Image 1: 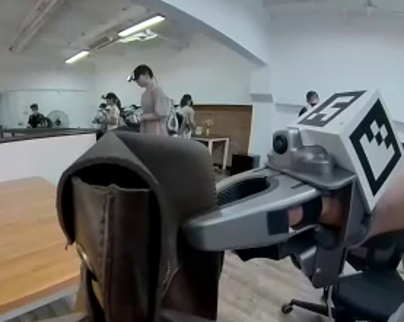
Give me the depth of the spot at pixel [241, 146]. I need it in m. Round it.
4.8m.

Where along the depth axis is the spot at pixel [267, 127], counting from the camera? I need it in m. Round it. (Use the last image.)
It's 4.5m away.

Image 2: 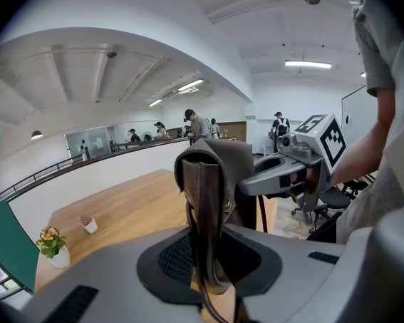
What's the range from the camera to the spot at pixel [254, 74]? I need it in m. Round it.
The spot at pixel [254, 74] sits about 3.3m away.

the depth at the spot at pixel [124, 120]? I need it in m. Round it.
Somewhere near 4.8m.

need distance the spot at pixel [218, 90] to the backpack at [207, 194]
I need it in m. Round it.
Roughly 5.4m.

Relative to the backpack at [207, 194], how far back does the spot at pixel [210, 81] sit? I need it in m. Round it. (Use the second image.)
The spot at pixel [210, 81] is farther by 3.7m.

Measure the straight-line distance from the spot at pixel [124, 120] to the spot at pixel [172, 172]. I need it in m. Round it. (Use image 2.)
5.9m or so.

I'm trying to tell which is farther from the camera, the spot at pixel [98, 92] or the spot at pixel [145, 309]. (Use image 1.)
That's the spot at pixel [98, 92].

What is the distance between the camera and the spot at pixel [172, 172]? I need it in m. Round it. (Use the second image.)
Somewhere near 1.0m.

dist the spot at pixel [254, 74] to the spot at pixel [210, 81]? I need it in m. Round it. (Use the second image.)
Straight line: 1.8m.

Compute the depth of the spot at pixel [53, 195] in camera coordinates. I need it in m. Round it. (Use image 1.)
0.8m, roughly.

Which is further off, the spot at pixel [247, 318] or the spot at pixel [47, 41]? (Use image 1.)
That's the spot at pixel [47, 41].

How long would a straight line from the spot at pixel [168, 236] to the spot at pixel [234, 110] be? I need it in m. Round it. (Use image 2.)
That's roughly 5.0m.

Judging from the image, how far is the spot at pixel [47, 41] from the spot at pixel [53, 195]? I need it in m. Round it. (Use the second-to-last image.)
Estimated: 6.6m.

